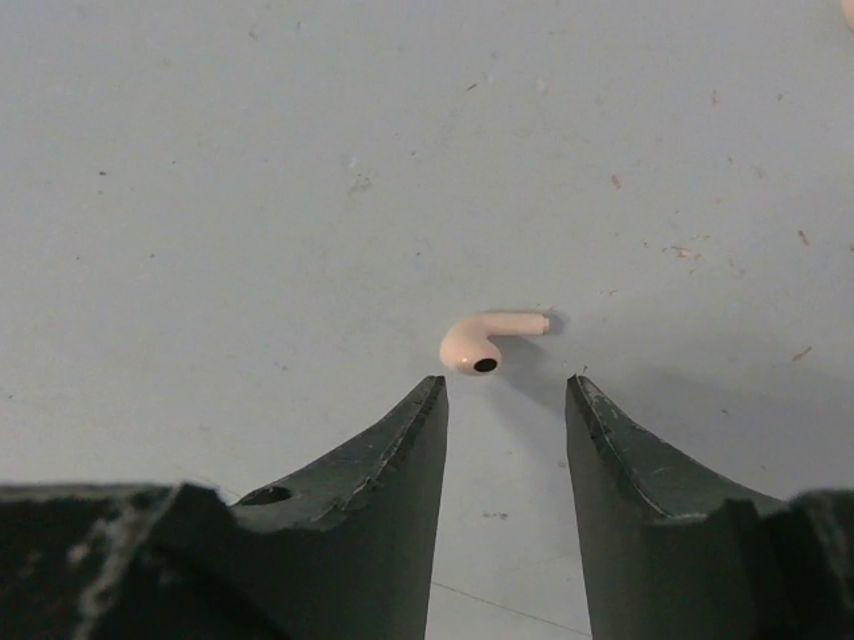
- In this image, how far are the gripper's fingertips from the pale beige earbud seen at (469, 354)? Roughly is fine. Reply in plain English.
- The pale beige earbud seen at (469, 354) is 2 centimetres away.
